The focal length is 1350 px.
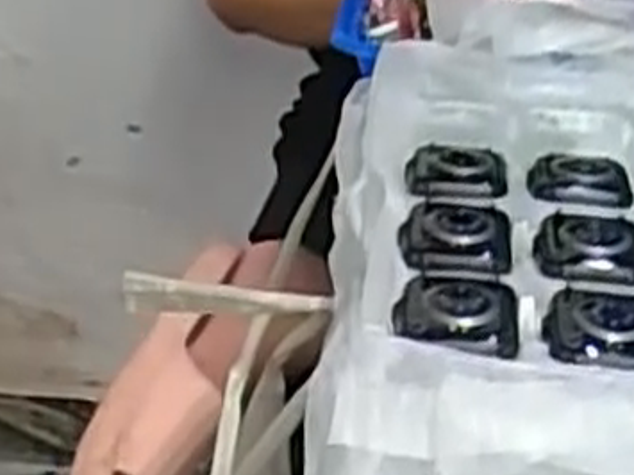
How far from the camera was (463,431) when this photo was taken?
374mm

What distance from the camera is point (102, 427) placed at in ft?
3.002

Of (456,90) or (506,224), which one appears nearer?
(506,224)

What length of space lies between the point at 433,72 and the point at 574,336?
0.755 feet

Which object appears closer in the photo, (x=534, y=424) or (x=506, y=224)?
(x=534, y=424)

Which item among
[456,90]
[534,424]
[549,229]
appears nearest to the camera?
[534,424]

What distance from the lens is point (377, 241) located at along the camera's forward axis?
18.22 inches

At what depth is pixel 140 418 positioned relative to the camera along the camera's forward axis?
896 mm

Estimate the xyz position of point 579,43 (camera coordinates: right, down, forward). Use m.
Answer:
(0.120, -0.089, 0.611)

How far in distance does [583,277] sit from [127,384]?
21.57 inches

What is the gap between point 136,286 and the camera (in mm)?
572

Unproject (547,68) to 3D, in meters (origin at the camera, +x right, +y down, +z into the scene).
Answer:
(0.106, -0.077, 0.615)

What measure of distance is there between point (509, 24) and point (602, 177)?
0.421 feet

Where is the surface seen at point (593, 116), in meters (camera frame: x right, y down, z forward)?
(0.116, -0.051, 0.562)

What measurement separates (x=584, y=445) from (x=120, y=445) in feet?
1.834

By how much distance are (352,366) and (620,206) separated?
0.440 ft

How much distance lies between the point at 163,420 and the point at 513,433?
545 millimetres

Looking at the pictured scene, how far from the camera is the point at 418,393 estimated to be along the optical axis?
15.62 inches

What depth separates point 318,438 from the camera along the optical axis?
15.32 inches

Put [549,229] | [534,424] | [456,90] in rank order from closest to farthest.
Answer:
[534,424], [549,229], [456,90]

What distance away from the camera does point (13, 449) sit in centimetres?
168.2

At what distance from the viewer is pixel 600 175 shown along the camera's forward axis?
503 millimetres
